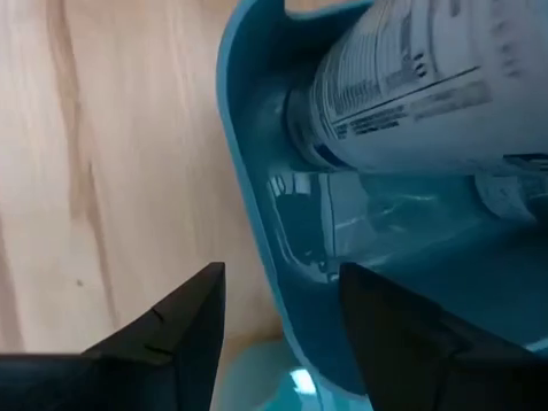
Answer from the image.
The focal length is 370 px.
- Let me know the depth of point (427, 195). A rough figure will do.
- 20 cm, roughly.
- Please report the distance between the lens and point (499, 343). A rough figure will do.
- 6 cm or so.
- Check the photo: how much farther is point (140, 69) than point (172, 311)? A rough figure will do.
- Approximately 11 cm.
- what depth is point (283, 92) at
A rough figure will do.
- 18 cm.
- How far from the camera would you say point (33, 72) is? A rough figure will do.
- 17 cm from the camera.
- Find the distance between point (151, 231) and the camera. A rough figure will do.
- About 19 cm from the camera.
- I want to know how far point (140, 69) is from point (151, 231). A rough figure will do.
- 8 cm or so.
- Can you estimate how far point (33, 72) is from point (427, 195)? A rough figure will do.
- approx 21 cm
